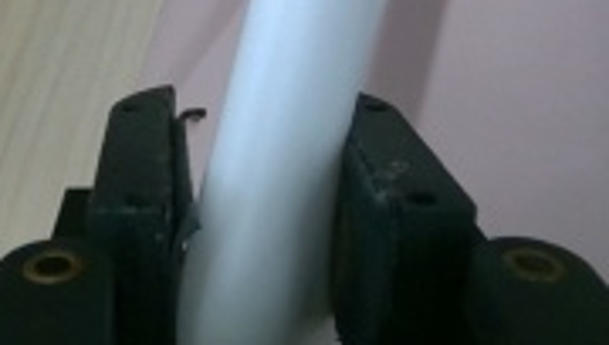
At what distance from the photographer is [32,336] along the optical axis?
64 mm

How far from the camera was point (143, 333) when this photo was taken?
8.4 cm

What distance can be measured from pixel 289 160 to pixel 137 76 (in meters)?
0.256

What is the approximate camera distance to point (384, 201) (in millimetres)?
84

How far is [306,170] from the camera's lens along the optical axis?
9.4 centimetres

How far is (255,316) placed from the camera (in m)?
0.094

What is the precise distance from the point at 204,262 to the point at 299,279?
0.012m

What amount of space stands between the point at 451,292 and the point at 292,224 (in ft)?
0.069

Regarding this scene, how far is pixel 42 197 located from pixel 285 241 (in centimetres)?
25.8

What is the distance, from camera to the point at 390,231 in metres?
0.081

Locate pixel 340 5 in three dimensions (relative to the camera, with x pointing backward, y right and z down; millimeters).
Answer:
(-91, 4, -21)

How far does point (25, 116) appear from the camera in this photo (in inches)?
12.90

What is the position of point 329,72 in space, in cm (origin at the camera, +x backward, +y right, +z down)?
(-9.2, 0.3, -1.2)

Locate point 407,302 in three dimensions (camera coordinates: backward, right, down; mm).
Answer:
(-83, 11, 14)

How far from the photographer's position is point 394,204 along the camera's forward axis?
0.270ft

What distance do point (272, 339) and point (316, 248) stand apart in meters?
0.013

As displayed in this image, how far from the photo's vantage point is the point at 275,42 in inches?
3.58
